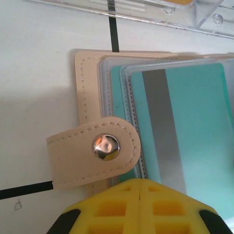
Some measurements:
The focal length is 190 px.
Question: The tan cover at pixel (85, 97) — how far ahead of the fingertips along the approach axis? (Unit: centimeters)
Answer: 2.1 centimeters

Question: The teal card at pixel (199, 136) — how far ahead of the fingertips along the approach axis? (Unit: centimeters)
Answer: 2.1 centimeters

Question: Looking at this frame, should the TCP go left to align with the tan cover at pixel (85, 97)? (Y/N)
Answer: Y

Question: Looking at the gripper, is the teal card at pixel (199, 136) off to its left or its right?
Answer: right

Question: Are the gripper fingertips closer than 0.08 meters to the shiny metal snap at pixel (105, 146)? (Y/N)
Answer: Y

